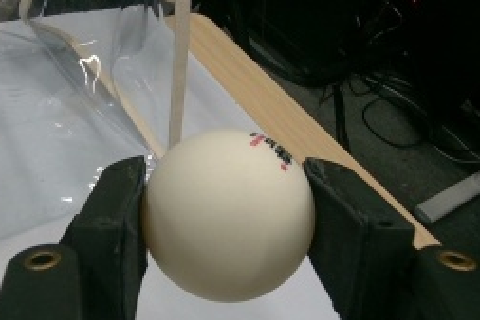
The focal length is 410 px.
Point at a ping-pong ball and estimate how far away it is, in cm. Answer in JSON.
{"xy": [228, 199], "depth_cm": 8.3}
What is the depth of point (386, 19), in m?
1.69
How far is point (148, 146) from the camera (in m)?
0.37
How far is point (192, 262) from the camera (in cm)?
8.4
